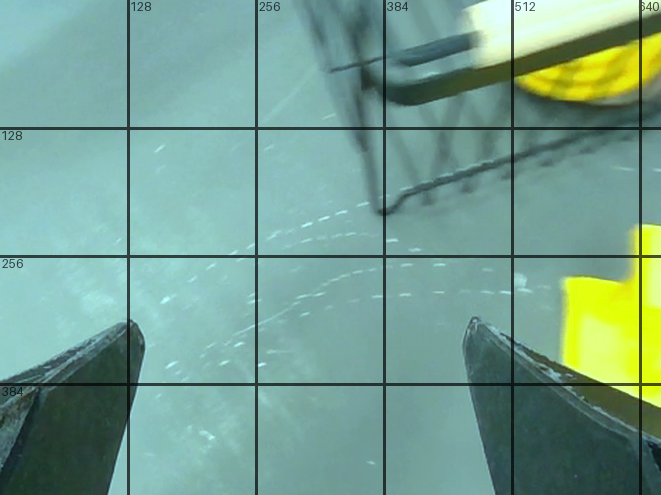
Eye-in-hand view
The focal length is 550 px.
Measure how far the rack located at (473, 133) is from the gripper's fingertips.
26.5 cm
